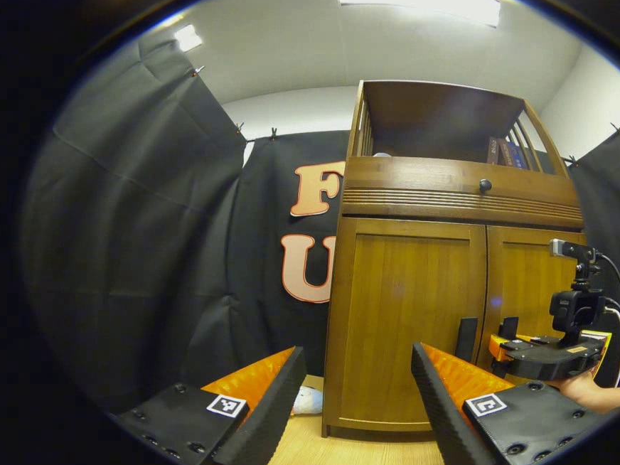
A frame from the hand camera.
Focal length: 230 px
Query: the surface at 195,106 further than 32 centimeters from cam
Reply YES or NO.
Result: YES
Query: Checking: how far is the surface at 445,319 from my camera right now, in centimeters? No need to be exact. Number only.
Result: 32
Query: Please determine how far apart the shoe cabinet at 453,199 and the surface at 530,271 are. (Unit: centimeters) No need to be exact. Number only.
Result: 23
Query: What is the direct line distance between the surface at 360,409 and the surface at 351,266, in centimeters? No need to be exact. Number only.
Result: 35
